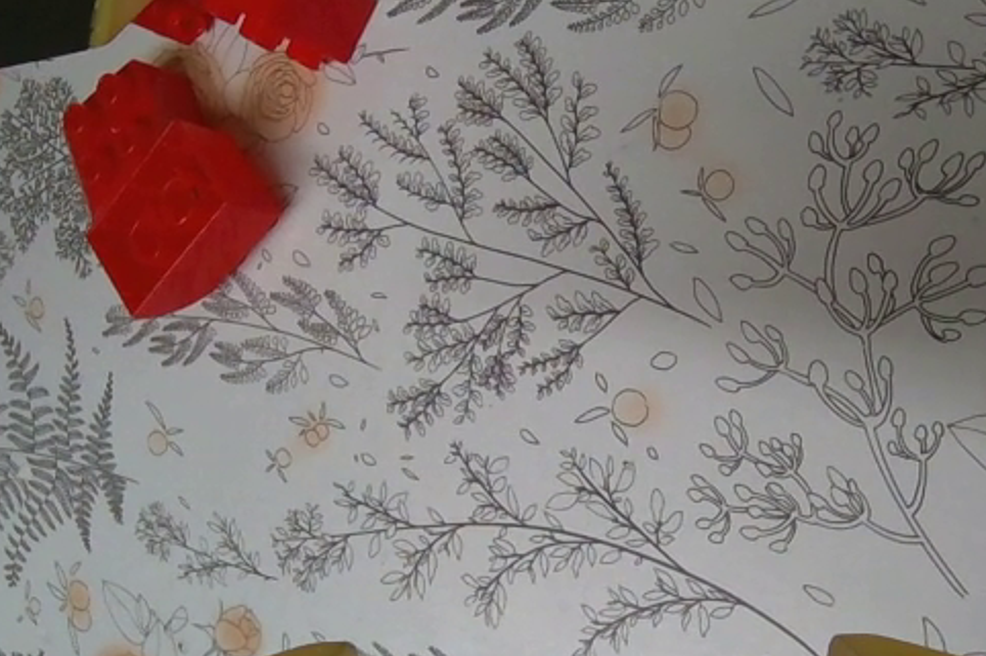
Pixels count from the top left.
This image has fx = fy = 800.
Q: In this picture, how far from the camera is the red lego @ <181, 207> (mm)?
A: 216 millimetres
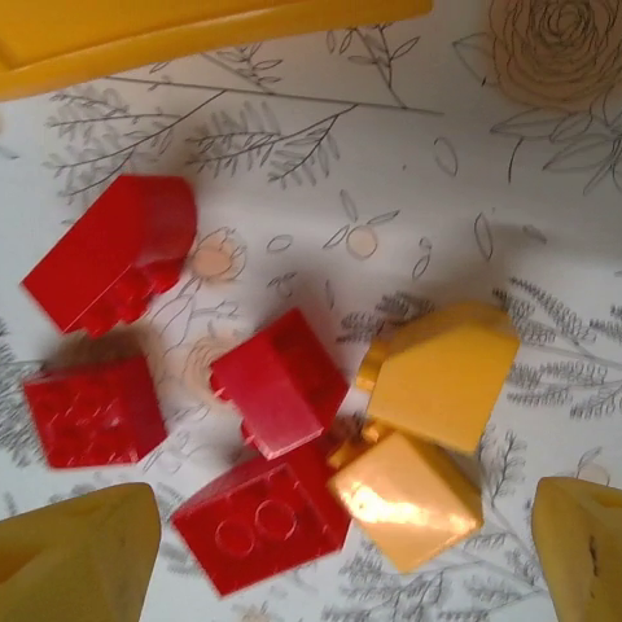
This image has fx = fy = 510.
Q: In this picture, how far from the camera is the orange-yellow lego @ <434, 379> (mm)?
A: 122 millimetres
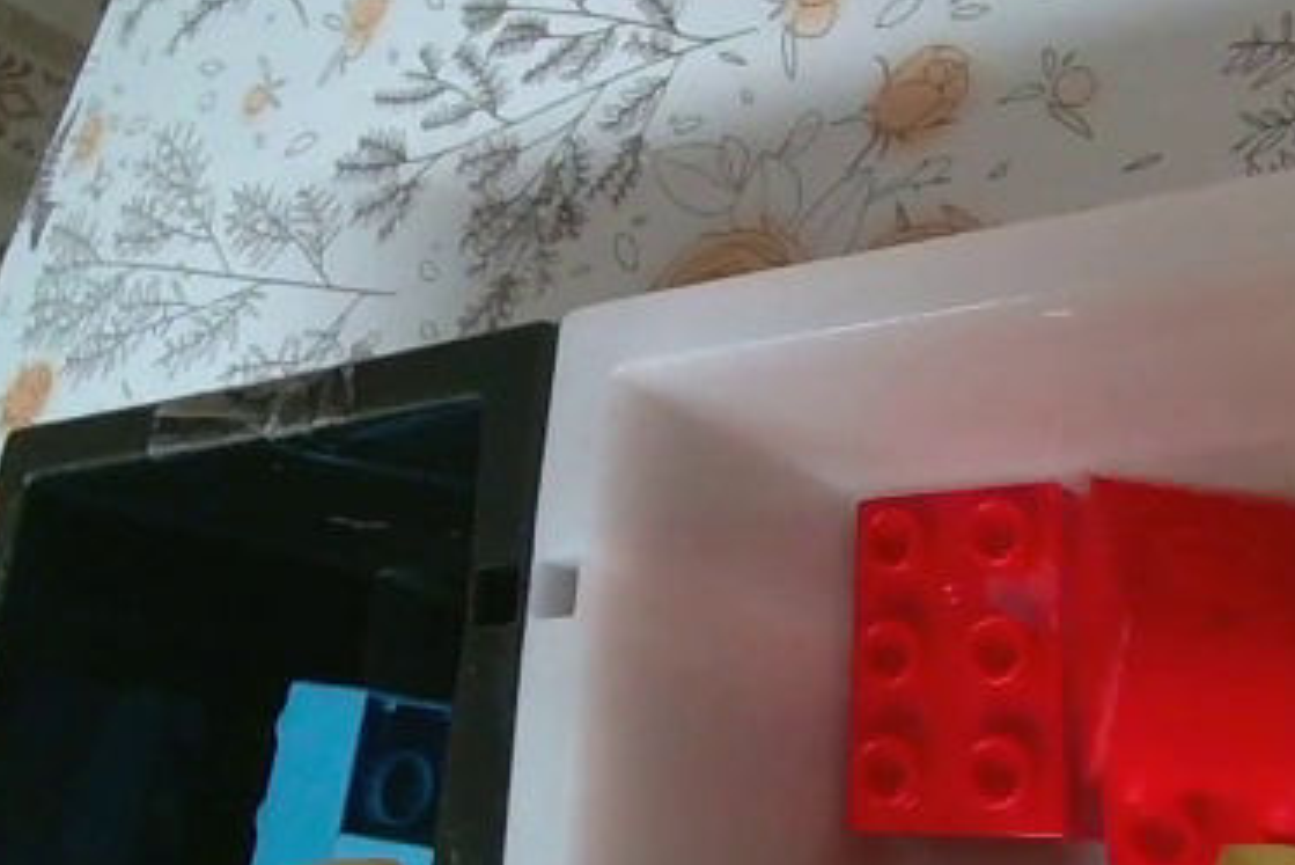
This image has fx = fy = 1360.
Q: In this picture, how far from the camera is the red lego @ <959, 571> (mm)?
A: 192 millimetres
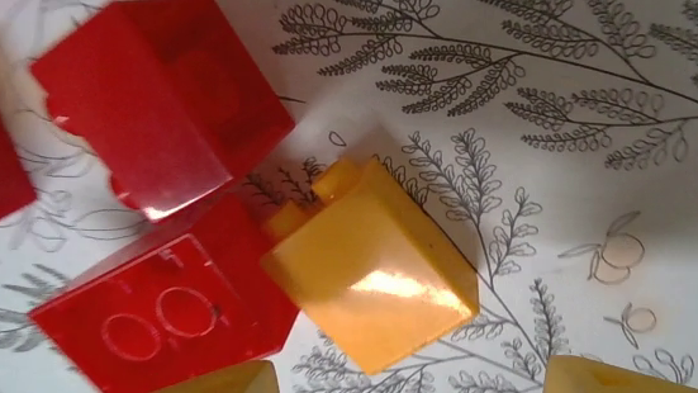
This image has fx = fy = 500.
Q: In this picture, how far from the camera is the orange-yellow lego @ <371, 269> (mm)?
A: 101 millimetres
